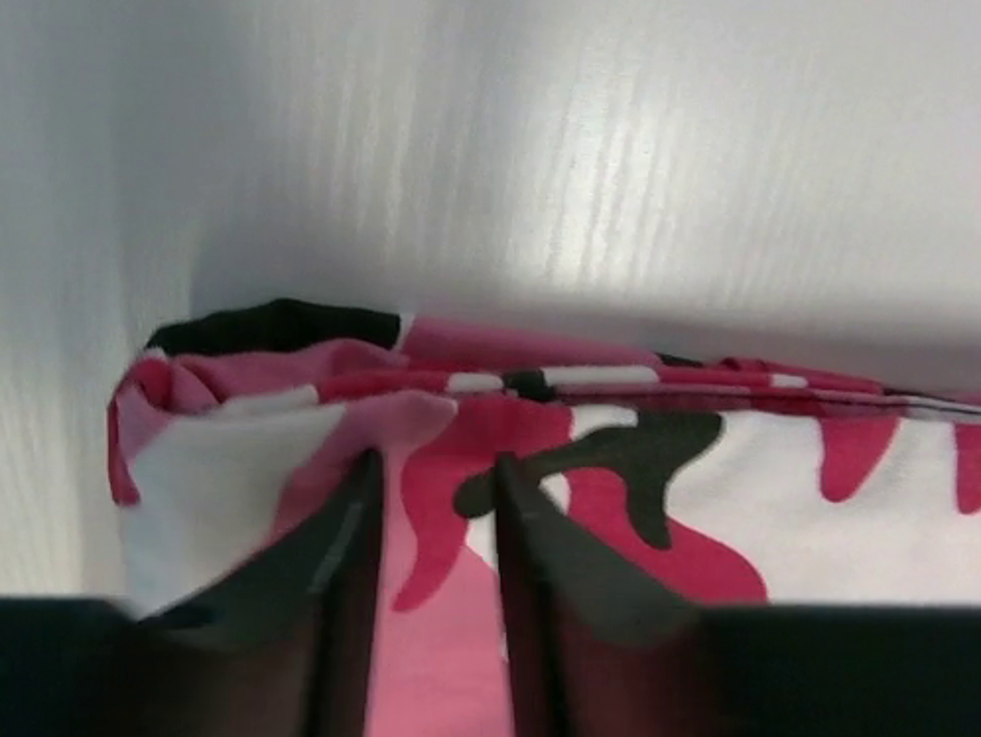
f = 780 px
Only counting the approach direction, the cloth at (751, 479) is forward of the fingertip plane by one centimetre.
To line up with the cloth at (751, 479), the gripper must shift right.
